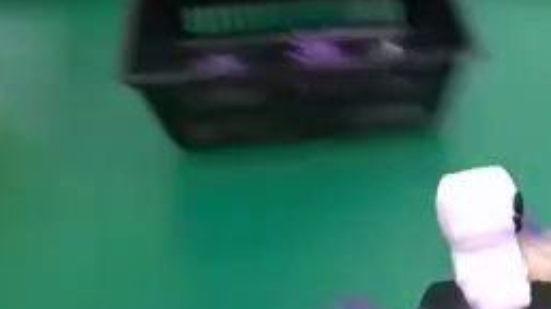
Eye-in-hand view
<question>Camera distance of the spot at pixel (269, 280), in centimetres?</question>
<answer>Its depth is about 28.9 centimetres.</answer>
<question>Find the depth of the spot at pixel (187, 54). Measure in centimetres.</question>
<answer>Depth: 39.6 centimetres.</answer>
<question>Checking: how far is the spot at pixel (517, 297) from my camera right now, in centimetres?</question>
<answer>Roughly 9.1 centimetres from the viewpoint.</answer>
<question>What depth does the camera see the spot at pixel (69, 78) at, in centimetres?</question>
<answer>It's roughly 39.8 centimetres from the lens.</answer>
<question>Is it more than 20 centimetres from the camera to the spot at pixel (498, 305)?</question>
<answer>no</answer>
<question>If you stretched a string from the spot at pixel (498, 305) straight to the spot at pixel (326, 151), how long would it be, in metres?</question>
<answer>That's roughly 0.251 metres.</answer>
